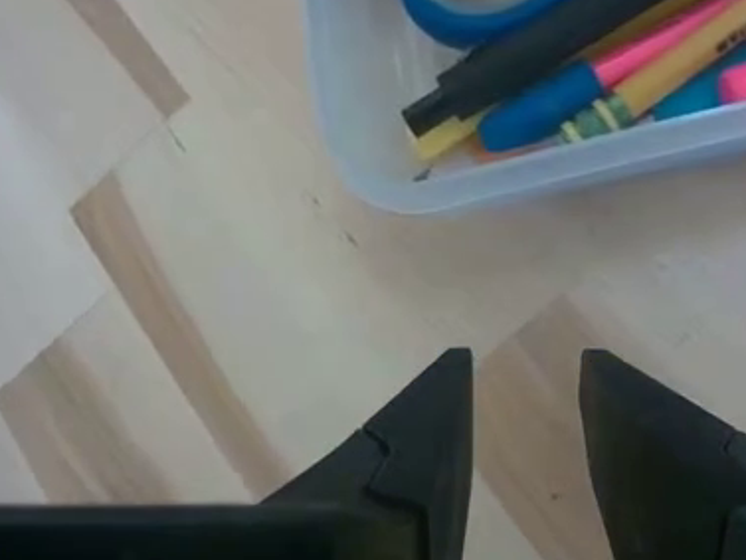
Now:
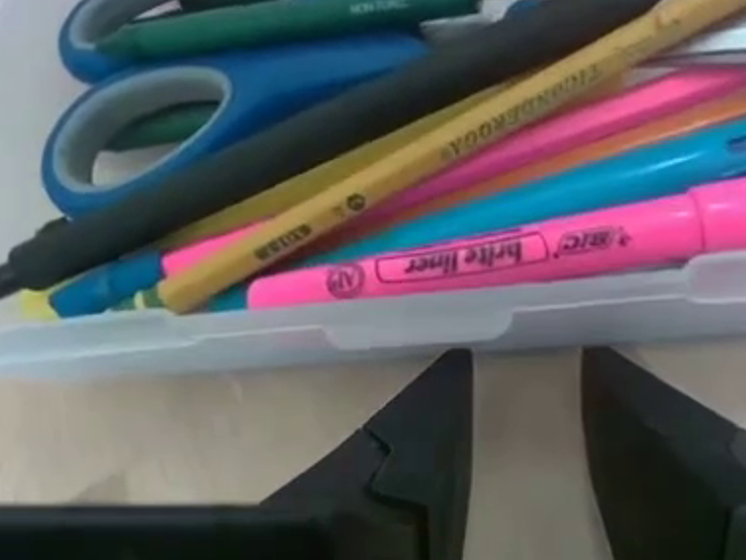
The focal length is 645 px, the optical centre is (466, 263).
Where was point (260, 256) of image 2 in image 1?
[719, 49]
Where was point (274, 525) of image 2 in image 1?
on the gripper
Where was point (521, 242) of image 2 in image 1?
out of view
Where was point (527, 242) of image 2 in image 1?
out of view
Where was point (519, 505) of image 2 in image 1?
out of view
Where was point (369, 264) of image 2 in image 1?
out of view
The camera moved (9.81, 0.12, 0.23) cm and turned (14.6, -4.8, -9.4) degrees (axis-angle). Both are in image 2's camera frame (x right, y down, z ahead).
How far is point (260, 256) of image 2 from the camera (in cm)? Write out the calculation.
In image 1: (719, 49)
Lens distortion: small
Corrected for the turn = (719, 49) rotated by (-14.6, 4.8, 9.4) degrees = (790, 263)
Parallax in x = 790 - 260 = 530 px
Pixels from centre = 790 - 466 = 324 px
Depth = (focal length · move right - pixels from centre · move ahead) / parallax = (645 · 9.81 - 324 · 0.23) / 530 = (6327.45 - 74.52) / 530 = 6252.93 / 530 = 11.8 cm
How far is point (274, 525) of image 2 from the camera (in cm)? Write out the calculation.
In image 1: it moves with the camera, so can't triangulate
Depth by eye ≈ 3.5 cm
